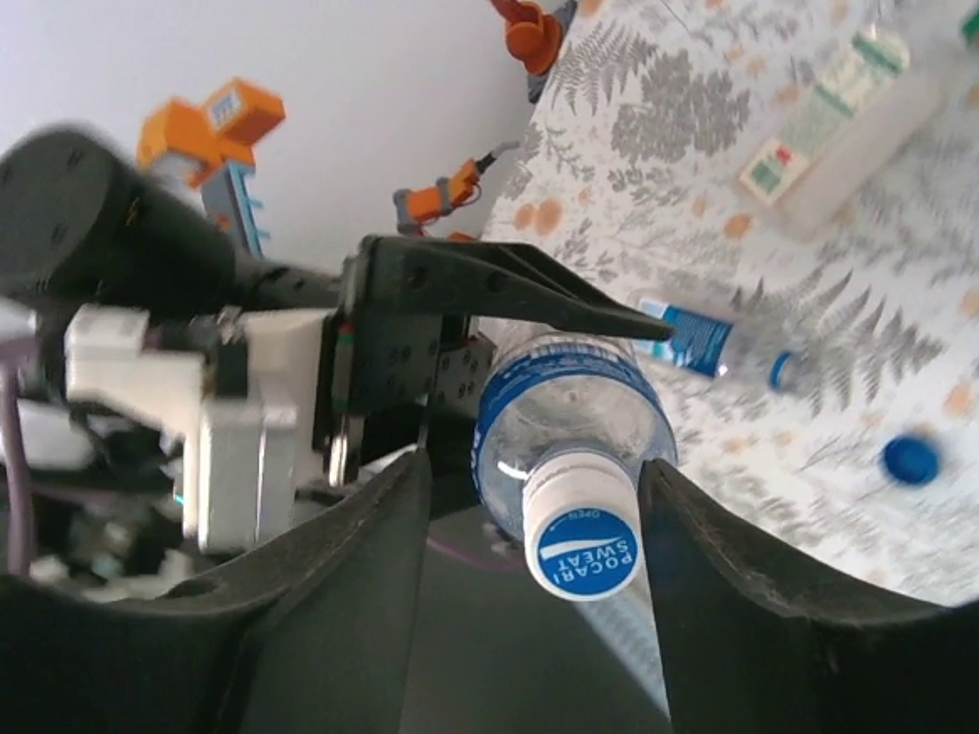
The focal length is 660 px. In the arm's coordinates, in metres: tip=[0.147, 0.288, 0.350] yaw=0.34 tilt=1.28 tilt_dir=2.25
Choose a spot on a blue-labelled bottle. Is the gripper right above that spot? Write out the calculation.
Blue-labelled bottle: pixel (569, 426)
Where the gripper would land: (591, 474)
Error right in the picture: about -0.023 m
Error up in the picture: about 0.017 m
Picture right, in the arm's axes = (cos(yaw), sin(yaw)) = (cos(0.34), sin(0.34)) = (0.943, 0.333)
Picture up, in the arm's axes = (-sin(yaw), cos(yaw)) = (-0.333, 0.943)
Move = error right * picture right + error up * picture up = -0.023 * (0.943, 0.333) + 0.017 * (-0.333, 0.943) = (-0.027, 0.008) m
New position = tip + move = (0.147, 0.288) + (-0.027, 0.008) = (0.120, 0.296) m
Distance to move = sqrt((-0.027)^2 + 0.008^2) = 0.028 m
Lined up (within 0.02 m)? 0.028 >= 0.02, so no
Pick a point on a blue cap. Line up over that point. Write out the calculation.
Blue cap: pixel (910, 457)
Where the gripper would land: (591, 474)
Error right in the picture: about -0.035 m, ignoring height (the point only appears right of the landing spot because of the viewpoint)
Error up in the picture: about 0.040 m
Picture right, in the arm's axes = (cos(yaw), sin(yaw)) = (cos(0.34), sin(0.34)) = (0.943, 0.333)
Picture up, in the arm's axes = (-sin(yaw), cos(yaw)) = (-0.333, 0.943)
Move = error right * picture right + error up * picture up = -0.035 * (0.943, 0.333) + 0.040 * (-0.333, 0.943) = (-0.046, 0.026) m
New position = tip + move = (0.147, 0.288) + (-0.046, 0.026) = (0.101, 0.314) m
Distance to move = sqrt((-0.046)^2 + 0.026^2) = 0.053 m
Lined up already (within 0.02 m)? 0.053 >= 0.02, so no
